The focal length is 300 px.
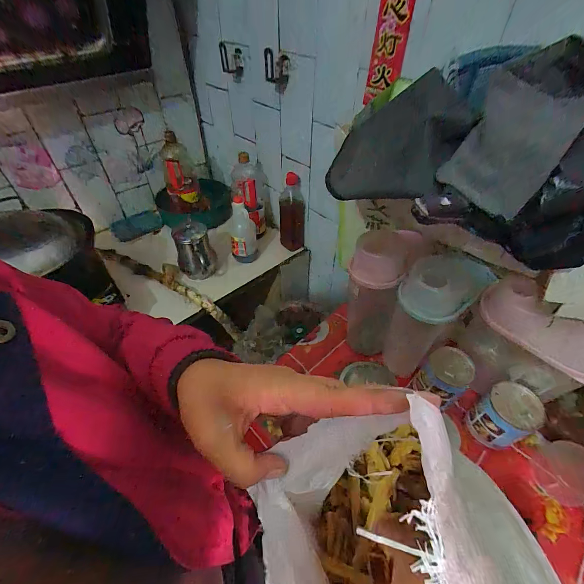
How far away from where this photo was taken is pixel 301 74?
848mm

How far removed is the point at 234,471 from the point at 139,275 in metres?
0.931

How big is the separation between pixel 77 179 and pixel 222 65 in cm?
59.4

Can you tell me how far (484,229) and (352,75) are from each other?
76.6 cm

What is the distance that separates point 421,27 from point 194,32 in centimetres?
71.8

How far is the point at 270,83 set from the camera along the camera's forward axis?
0.810 metres

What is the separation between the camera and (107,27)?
26.40 inches

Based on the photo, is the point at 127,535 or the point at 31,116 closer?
the point at 127,535

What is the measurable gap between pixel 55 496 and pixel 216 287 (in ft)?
3.323

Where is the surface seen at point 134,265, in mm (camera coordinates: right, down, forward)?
(-511, -85, 990)

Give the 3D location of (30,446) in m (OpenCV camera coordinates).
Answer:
(-0.144, 0.085, 0.168)

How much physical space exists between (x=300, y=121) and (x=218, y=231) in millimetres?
512

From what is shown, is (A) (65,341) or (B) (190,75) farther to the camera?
(B) (190,75)

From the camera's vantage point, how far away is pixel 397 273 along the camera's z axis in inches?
17.86

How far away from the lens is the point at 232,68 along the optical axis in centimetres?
92.2

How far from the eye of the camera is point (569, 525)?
0.425 m

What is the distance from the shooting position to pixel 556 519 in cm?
42.9

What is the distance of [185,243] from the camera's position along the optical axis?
88.2 centimetres

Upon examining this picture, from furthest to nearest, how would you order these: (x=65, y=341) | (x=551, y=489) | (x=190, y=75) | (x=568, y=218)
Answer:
1. (x=190, y=75)
2. (x=551, y=489)
3. (x=568, y=218)
4. (x=65, y=341)

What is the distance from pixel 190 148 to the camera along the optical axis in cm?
120.9

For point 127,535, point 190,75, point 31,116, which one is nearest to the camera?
point 127,535

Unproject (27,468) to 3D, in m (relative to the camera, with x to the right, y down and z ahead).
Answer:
(-0.140, 0.093, 0.161)

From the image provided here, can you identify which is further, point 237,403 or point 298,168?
point 298,168
